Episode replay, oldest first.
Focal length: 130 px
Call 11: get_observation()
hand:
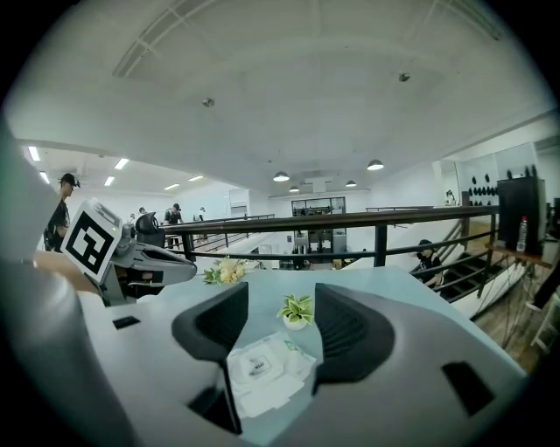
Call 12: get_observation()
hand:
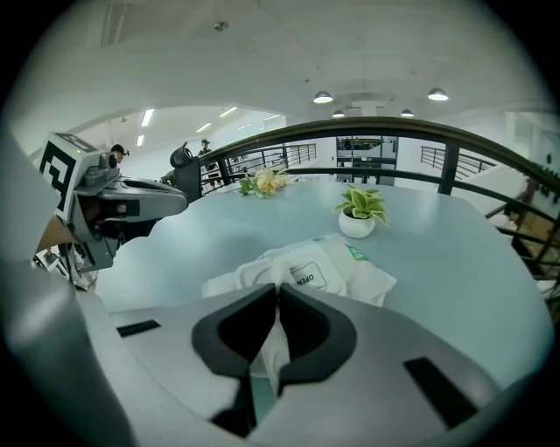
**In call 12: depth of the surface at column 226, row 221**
0.34m

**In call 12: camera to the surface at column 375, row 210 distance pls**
0.17m

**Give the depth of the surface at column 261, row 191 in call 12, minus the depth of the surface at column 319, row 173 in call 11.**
-5.53m

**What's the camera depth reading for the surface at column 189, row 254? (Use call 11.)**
0.96m

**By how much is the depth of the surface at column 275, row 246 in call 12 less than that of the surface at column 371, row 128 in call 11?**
2.63m

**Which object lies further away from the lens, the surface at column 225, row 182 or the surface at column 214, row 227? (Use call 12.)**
the surface at column 225, row 182

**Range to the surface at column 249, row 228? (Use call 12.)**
0.29m

